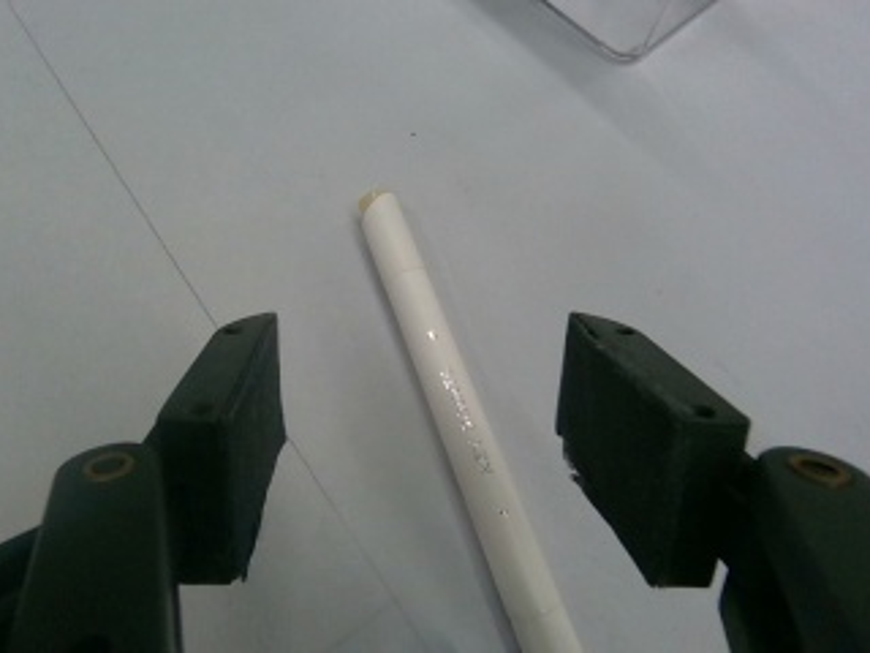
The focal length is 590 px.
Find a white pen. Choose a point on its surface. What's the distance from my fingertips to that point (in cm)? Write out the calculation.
Where the fingertips would meet: at (415, 359), depth ≈ 11.2 cm
White pen: at (455, 409), depth ≈ 15.2 cm
Forward = object depth - fingertip depth = 15.2 - 11.2 = 4.0 cm
Right of the fingertips ≈ 1.3 cm
Down from the fingertips ≈ 1.5 cm
Total distance = √(forward² + right² + down²) = √(4.0² + 1.3² + 1.5²) = 4.5 cm
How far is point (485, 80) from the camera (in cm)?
20.0
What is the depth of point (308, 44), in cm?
20.7
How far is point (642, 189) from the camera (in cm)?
18.5
